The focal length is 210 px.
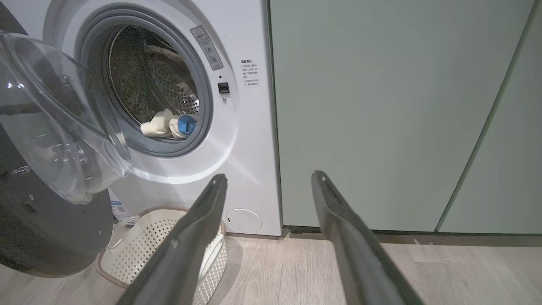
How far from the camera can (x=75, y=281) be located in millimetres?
619

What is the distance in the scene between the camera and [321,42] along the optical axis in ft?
1.190

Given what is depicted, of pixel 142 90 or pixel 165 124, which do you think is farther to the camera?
pixel 142 90

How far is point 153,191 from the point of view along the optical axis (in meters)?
0.625

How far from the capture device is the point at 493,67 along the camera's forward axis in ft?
1.152

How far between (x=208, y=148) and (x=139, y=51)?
47.0 centimetres

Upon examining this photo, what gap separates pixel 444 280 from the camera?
53.5 centimetres

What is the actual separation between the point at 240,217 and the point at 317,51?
494mm

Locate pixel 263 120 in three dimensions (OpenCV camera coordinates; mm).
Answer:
(-13, -70, 455)

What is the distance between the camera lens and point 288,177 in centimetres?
52.6

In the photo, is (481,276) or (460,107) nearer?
(460,107)

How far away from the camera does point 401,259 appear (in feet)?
1.973

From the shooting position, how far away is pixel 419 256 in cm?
60.4

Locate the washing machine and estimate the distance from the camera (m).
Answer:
(249,178), 0.546 m

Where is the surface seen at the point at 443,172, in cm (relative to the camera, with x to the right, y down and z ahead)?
(40.6, 4.6, 47.2)

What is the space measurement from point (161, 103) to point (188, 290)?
0.865m

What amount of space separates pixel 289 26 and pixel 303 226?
51.7cm
